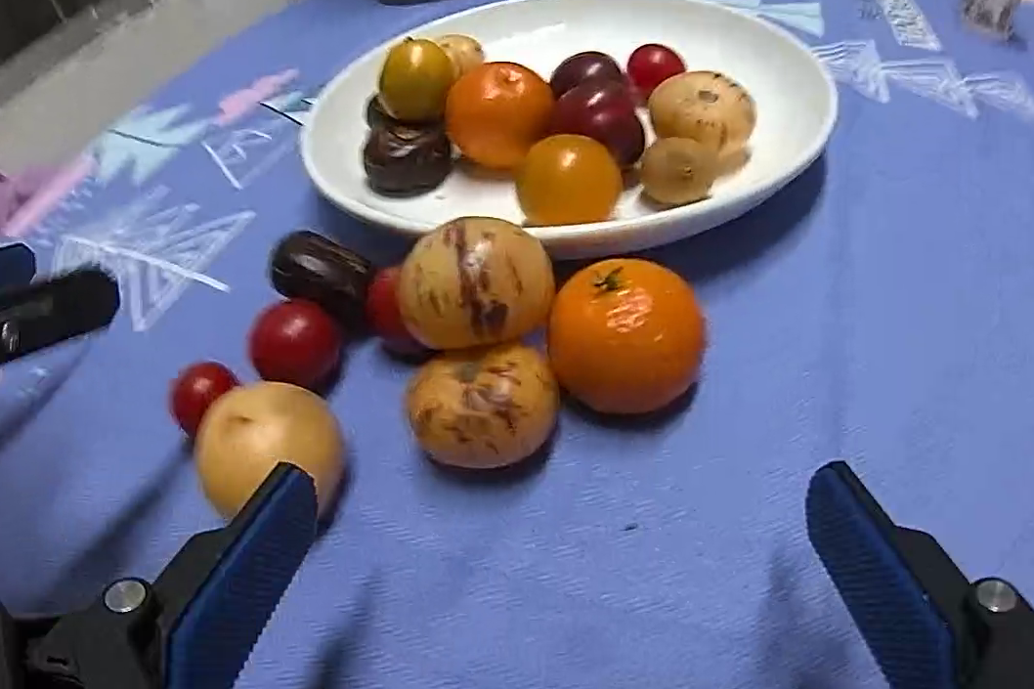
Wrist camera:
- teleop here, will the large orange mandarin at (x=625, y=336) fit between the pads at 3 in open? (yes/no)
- Yes
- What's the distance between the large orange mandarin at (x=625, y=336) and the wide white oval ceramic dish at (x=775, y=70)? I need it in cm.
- 21.0 cm
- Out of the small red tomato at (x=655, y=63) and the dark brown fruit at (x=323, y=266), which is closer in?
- The dark brown fruit
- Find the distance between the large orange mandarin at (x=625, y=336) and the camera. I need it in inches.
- 6.1 in
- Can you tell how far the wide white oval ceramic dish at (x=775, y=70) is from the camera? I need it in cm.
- 28.7 cm
